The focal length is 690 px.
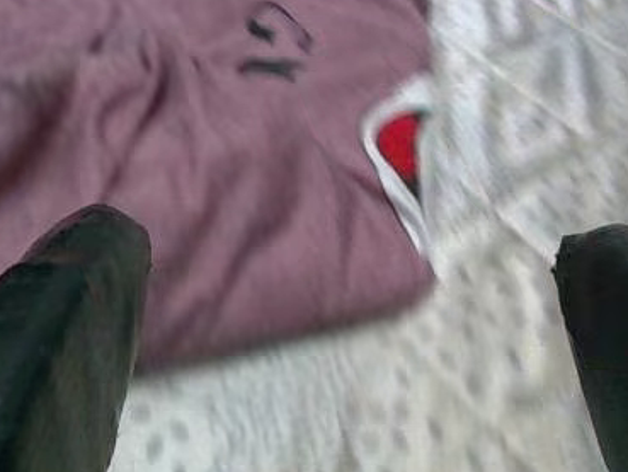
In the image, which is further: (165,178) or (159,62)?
(159,62)

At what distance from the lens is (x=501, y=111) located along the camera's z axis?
0.452 metres

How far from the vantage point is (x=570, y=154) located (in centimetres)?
43.5

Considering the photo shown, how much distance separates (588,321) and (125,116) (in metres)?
0.254

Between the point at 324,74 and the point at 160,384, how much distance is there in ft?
0.658

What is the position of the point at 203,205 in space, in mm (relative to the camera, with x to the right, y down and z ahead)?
(-47, -13, 295)

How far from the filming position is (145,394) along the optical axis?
300mm

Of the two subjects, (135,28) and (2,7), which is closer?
(135,28)

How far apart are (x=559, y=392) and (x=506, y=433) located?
3.7 centimetres

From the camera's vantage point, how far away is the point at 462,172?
0.414 metres

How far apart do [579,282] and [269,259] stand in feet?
0.720

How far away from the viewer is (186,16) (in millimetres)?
438

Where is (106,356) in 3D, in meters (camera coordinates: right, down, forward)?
(-0.024, 0.014, 0.081)

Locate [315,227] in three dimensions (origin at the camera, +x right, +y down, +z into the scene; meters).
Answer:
(0.001, -0.004, 0.323)

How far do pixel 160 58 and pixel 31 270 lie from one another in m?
0.280

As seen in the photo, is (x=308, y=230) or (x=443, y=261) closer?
(x=308, y=230)

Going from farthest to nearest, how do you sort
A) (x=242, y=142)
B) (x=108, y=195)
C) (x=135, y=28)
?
(x=135, y=28) > (x=242, y=142) > (x=108, y=195)

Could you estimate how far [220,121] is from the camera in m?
0.321

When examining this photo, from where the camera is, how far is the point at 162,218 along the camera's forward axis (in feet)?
0.937

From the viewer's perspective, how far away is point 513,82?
0.473 meters

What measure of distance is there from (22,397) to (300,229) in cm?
26.1

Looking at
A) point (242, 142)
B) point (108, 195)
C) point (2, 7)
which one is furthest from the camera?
point (2, 7)

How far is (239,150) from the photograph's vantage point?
31.2 cm
